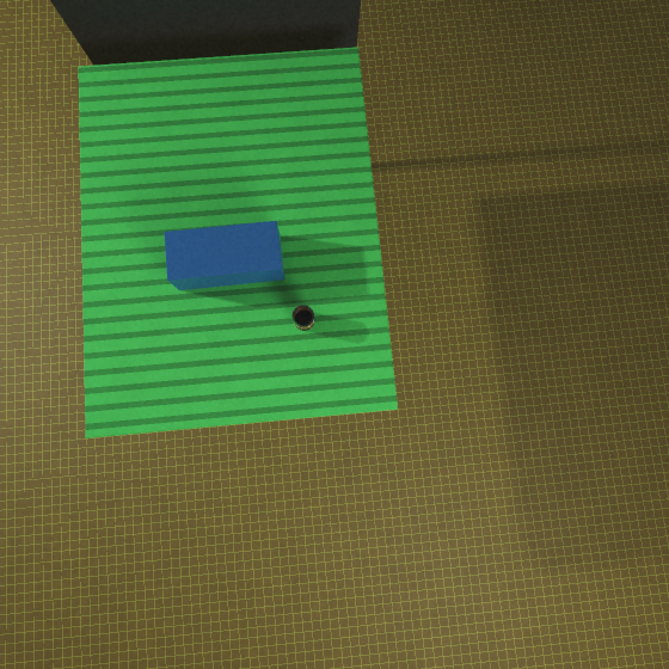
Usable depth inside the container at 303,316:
4 cm
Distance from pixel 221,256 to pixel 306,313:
19 cm
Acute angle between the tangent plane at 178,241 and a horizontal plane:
0 degrees
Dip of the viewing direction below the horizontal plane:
81 degrees
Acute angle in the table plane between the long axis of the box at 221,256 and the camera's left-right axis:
6 degrees
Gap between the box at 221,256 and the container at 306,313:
7 cm
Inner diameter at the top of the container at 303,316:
3 cm
